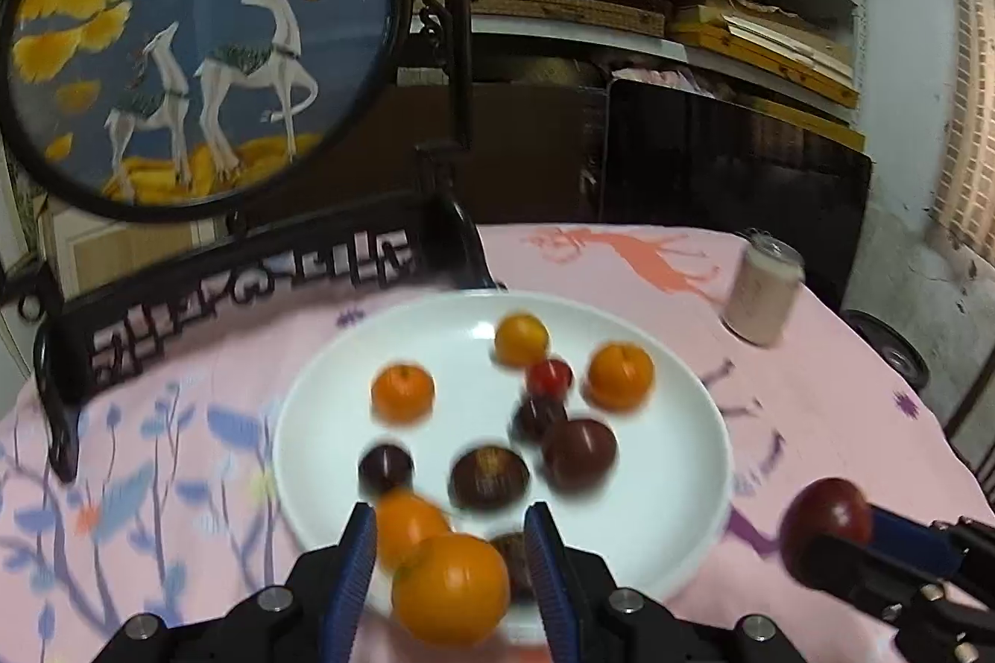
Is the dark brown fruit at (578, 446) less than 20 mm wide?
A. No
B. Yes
A
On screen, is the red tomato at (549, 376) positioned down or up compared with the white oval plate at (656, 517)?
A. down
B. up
B
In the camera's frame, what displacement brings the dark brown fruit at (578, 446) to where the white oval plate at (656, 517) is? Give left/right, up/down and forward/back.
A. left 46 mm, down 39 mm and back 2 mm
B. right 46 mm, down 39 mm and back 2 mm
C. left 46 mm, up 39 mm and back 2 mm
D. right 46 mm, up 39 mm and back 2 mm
B
